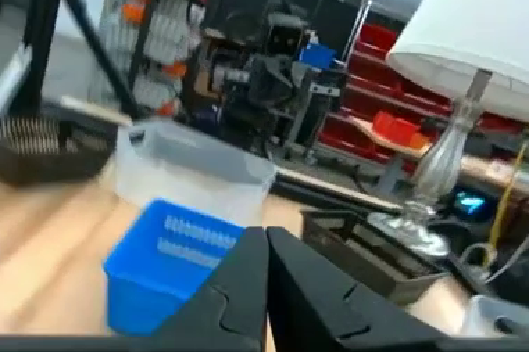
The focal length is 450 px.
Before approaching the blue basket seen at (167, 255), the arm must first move 6.5 centimetres left and 19.0 centimetres down.
